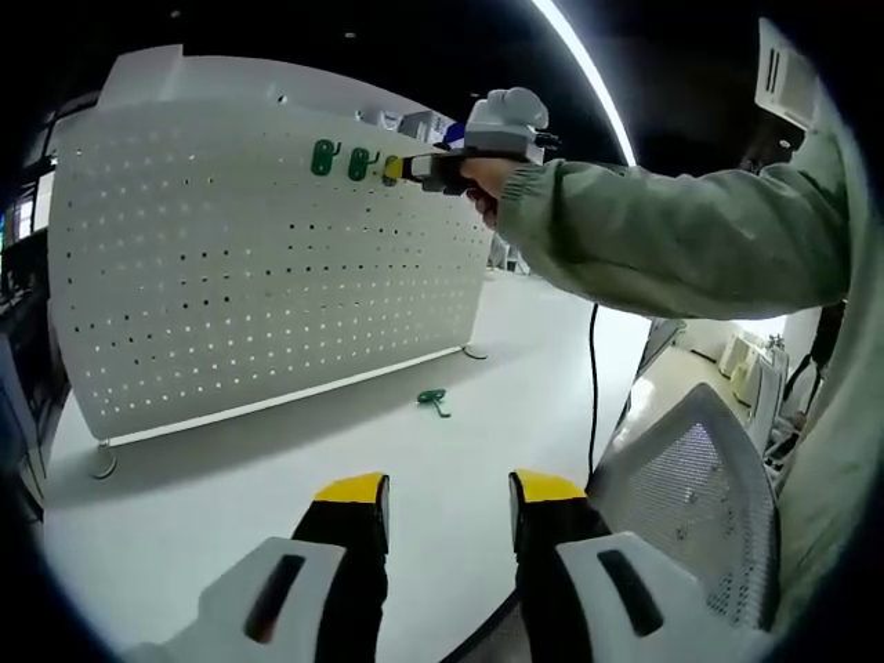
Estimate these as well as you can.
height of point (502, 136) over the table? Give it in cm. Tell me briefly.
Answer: Its height is 34.7 cm.
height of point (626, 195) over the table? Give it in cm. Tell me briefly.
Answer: Its height is 30.6 cm.
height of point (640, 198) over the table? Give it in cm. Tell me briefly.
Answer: Its height is 30.6 cm.
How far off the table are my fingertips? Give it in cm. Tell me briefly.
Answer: The drop is 15.7 cm.
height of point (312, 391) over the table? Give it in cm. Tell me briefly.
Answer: It's 0.0 cm up.
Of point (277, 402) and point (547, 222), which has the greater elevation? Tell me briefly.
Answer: It's point (547, 222).
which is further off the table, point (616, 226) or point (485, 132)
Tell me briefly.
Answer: It's point (485, 132).
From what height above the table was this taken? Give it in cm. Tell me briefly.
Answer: It's 24.9 cm up.
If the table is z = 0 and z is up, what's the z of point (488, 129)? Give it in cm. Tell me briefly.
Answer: It's 35.3 cm up.
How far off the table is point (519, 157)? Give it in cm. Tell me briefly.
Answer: Its height is 33.0 cm.
